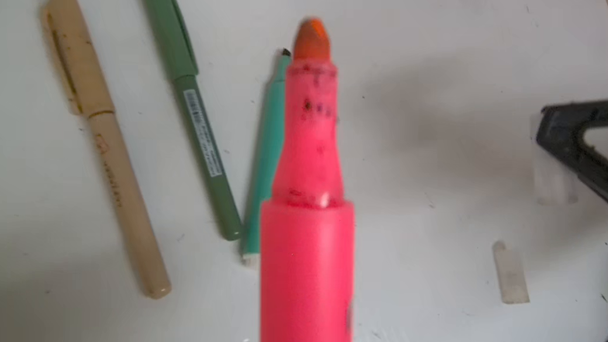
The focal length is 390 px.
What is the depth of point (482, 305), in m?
0.26
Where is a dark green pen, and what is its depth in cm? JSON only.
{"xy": [168, 24], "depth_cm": 19.7}
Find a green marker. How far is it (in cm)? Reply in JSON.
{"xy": [273, 104], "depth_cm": 21.6}
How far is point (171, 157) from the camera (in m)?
0.19
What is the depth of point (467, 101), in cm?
31.2
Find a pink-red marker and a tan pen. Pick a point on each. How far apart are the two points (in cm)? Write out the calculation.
Pink-red marker: at (308, 214), depth ≈ 6.1 cm
Tan pen: at (70, 41), depth ≈ 17.2 cm
Difference across the image ≈ 12.2 cm
Depth difference = 17.2 − 6.1 = 11.1 cm
Total distance = √(difference across the image² + depth difference²) = √(12.2² + 11.1²) = 16.5 cm
